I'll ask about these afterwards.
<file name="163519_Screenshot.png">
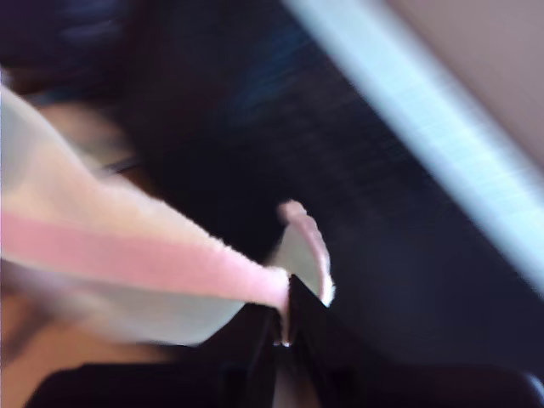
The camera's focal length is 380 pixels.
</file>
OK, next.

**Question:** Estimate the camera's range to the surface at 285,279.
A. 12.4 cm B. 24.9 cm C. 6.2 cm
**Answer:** A. 12.4 cm

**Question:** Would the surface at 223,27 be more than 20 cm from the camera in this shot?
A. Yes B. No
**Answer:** A. Yes

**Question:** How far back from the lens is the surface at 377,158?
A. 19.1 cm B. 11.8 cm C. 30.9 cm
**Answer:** C. 30.9 cm

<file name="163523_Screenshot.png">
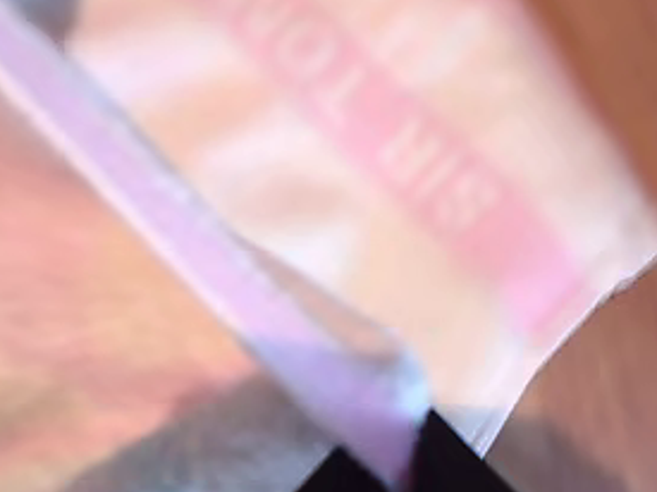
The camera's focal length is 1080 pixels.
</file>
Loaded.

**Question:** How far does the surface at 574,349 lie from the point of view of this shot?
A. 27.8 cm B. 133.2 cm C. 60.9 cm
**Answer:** A. 27.8 cm

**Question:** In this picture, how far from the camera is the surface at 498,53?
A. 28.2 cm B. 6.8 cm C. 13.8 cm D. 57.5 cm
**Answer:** A. 28.2 cm

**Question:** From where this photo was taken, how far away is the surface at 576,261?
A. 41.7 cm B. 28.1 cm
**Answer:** B. 28.1 cm

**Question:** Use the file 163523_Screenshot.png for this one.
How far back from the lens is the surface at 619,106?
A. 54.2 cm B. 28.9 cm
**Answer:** B. 28.9 cm

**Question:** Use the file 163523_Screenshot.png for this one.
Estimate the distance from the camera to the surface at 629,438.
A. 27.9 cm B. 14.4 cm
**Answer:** A. 27.9 cm

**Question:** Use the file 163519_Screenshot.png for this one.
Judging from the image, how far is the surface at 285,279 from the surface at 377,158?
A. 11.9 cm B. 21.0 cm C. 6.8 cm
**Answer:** B. 21.0 cm

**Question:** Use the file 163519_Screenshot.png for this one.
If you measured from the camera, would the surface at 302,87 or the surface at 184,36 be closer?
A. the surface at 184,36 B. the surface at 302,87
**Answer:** B. the surface at 302,87

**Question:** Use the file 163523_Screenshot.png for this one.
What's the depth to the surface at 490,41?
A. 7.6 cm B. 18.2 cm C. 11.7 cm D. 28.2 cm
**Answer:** D. 28.2 cm

